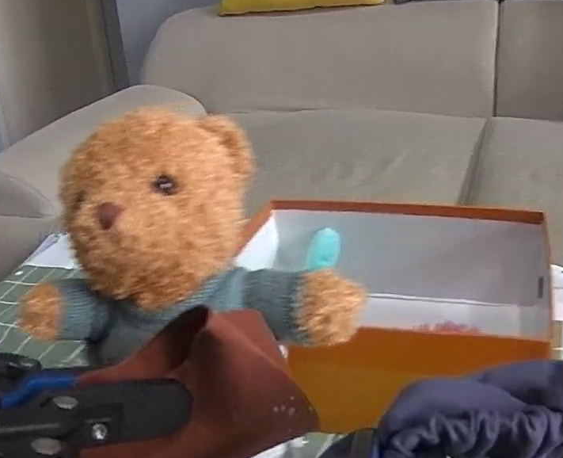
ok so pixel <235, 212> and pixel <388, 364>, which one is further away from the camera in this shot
pixel <388, 364>
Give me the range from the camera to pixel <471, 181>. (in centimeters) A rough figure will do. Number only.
90
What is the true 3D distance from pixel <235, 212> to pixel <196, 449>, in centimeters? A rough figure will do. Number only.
18
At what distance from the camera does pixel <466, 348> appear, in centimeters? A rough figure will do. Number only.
38
